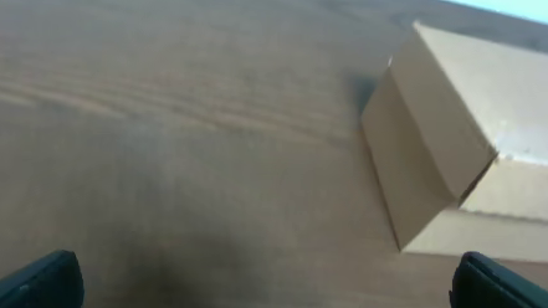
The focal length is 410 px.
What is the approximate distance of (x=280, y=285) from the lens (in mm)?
240

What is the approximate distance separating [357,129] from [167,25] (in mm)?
206

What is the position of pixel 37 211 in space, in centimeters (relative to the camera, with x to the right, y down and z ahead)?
(-13.5, 3.3, 22.8)

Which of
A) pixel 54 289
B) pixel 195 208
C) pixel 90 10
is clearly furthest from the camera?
pixel 90 10

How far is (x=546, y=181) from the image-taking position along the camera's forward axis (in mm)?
219

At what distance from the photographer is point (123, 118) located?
0.290m

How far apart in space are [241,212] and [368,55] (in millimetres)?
264

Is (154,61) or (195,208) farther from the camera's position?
(154,61)

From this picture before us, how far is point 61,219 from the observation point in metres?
0.229

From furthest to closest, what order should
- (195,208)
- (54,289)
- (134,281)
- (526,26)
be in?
(526,26)
(195,208)
(134,281)
(54,289)

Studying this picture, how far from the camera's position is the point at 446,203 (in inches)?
9.38

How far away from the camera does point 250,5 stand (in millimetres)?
450

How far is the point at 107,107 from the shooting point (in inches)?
11.56

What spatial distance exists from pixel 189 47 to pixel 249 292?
9.12 inches

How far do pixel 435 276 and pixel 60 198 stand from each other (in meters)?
0.243

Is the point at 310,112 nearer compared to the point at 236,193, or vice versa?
the point at 236,193

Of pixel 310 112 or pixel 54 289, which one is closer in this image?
pixel 54 289

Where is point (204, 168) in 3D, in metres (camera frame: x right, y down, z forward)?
(-0.049, 0.010, 0.281)

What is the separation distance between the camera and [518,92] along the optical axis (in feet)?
0.839

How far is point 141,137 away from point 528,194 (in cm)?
24.4

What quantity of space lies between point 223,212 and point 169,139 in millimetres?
70

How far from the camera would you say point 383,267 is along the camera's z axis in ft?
0.876

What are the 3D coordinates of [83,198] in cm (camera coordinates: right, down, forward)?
(-11.5, 2.6, 24.2)
